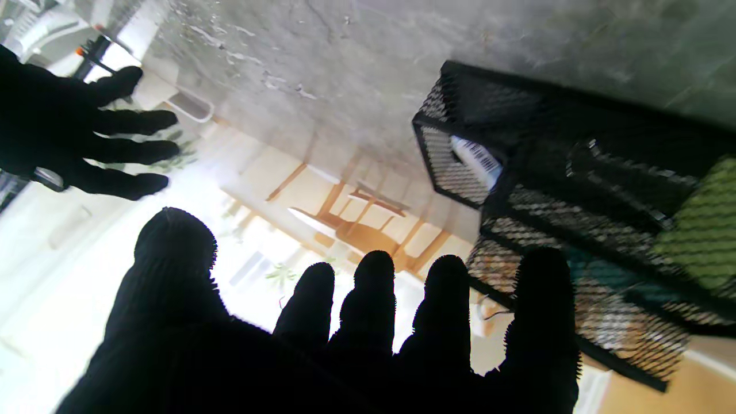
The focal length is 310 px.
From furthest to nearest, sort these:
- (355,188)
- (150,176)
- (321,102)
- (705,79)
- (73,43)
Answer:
(73,43)
(355,188)
(321,102)
(150,176)
(705,79)

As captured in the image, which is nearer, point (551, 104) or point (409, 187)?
point (551, 104)

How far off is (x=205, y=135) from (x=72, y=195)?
43.8 cm

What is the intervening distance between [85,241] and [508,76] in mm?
1104

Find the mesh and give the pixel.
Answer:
[704,242]

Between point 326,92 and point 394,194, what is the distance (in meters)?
0.281

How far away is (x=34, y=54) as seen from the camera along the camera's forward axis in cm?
105.7

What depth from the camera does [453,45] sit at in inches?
6.27

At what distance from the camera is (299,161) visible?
0.831 metres

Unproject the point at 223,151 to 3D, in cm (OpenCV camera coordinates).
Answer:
(-39.6, -17.5, 91.3)

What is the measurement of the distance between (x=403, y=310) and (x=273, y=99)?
39.9 centimetres

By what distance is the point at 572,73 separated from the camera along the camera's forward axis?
13.5 cm

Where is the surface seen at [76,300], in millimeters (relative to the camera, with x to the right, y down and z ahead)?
(-716, 225, 783)

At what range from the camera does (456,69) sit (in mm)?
174

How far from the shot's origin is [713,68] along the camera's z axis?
10.3cm

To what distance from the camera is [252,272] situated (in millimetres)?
698

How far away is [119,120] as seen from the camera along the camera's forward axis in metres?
0.269

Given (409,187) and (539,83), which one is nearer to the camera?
(539,83)
